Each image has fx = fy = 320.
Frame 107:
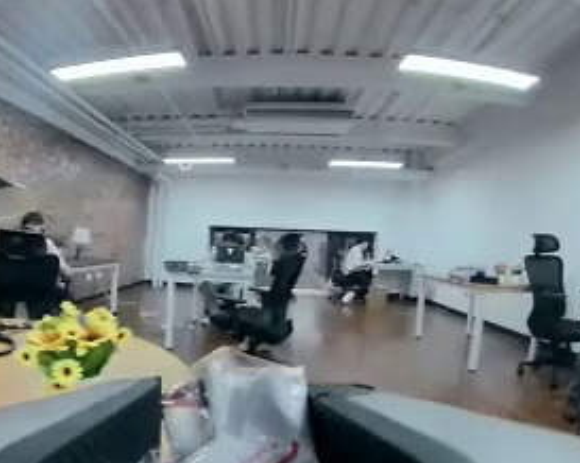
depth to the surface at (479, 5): 2.31 meters.
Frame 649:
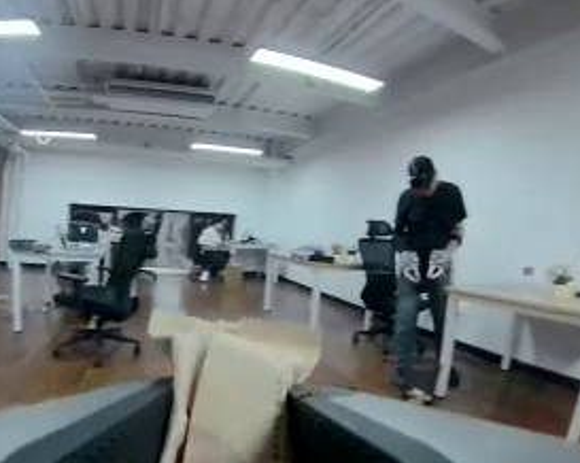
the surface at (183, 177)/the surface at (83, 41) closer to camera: The surface at (83, 41).
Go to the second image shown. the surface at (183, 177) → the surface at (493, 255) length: 4.99 meters.
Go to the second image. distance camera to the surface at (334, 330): 3.59 meters.
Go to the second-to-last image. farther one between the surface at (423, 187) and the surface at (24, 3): The surface at (423, 187).
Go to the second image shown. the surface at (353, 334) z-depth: 3.32 meters.
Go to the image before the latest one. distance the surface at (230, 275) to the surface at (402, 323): 2.88 meters.
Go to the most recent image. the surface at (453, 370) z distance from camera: 2.31 meters.
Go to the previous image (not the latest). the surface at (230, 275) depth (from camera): 3.16 meters.
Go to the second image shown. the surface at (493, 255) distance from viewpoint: 2.75 meters.
